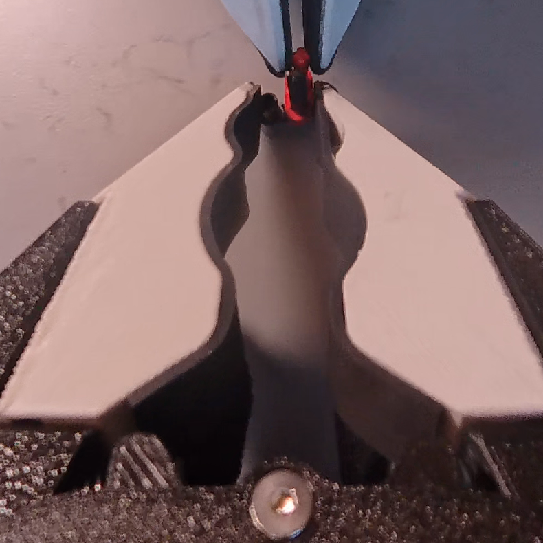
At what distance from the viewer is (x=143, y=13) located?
0.508 feet

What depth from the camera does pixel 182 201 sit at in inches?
3.78

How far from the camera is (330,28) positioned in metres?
0.119

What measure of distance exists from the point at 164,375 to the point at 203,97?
4.03 inches

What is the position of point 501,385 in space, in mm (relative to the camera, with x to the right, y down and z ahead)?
(28, 13, 70)

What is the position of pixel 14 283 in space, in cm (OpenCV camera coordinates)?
(-3.7, 0.0, 8.4)

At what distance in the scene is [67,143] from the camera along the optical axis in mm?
156

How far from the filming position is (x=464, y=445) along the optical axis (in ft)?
0.221

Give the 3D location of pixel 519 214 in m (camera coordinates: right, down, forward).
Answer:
(0.067, -0.017, 0.145)

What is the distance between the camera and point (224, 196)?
3.99 inches

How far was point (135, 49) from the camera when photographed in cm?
15.5

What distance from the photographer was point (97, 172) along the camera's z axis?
155mm

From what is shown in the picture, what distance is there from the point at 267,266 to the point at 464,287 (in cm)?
7.5

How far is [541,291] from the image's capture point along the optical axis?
8.0 cm
